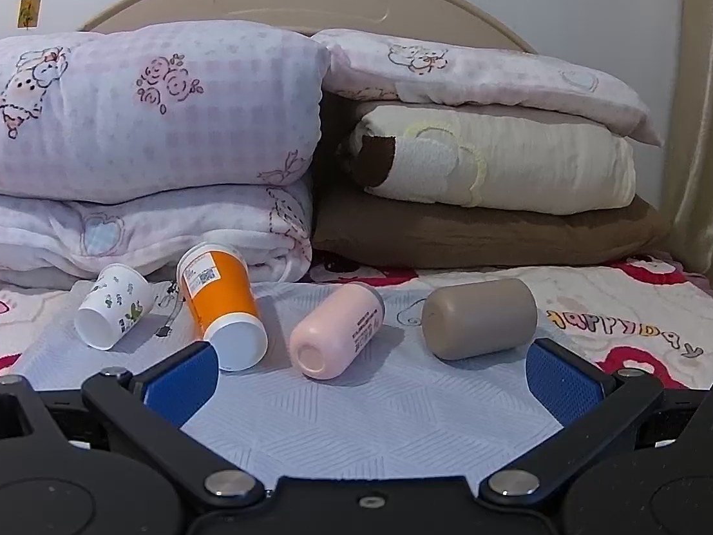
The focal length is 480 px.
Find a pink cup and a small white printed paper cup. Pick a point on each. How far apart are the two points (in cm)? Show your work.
Pink cup: at (337, 330), depth: about 42.9 cm
Small white printed paper cup: at (113, 304), depth: about 43.8 cm
Difference across the image: about 23.2 cm
Depth difference = 43.8 - 42.9 = 0.9 cm
Distance = sqrt(difference across the image^2 + depth difference^2) = sqrt(23.2^2 + 0.9^2) = 23.2 cm
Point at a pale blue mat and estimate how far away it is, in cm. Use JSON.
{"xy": [385, 407], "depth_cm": 40.3}
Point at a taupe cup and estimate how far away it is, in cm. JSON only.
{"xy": [478, 317], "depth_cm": 45.3}
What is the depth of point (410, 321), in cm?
55.3
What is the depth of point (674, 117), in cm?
118.8
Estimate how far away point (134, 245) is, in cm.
55.8
